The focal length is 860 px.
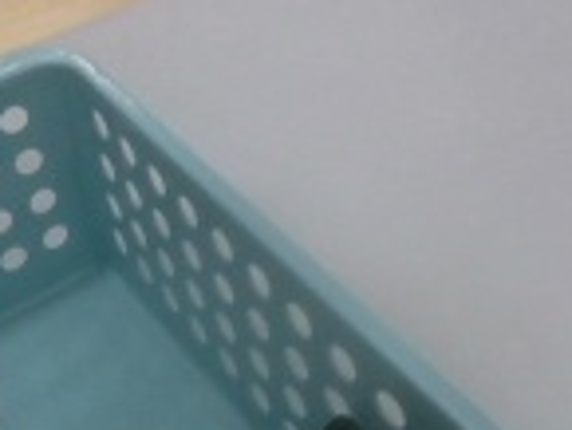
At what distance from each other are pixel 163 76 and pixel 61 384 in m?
0.157

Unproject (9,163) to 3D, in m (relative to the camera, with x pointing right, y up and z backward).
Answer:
(-0.081, 0.015, -0.250)

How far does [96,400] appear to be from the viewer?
256mm

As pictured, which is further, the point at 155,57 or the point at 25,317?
the point at 155,57

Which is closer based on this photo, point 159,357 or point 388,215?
point 159,357

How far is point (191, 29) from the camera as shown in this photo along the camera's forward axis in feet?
1.295

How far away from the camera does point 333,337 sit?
0.602 ft

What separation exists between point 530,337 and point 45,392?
0.152 metres

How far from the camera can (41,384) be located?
0.259 meters

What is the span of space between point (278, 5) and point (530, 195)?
0.161 m

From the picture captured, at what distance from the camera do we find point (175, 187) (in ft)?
0.713

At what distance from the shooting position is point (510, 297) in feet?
0.934

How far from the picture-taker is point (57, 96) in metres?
0.247

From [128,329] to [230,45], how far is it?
162 millimetres

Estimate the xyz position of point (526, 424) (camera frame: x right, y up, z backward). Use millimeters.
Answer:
(71, -62, -251)

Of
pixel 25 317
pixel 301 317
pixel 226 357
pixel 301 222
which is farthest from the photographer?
pixel 301 222

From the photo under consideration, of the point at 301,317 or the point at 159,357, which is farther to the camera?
the point at 159,357

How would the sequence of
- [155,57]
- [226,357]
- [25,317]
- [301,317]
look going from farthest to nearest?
[155,57], [25,317], [226,357], [301,317]

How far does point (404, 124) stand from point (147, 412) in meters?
0.162

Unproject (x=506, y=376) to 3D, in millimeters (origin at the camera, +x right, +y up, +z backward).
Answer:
(68, -50, -263)

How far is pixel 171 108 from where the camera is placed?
355 millimetres

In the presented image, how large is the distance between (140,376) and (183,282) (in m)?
0.040

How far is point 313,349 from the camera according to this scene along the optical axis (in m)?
0.193
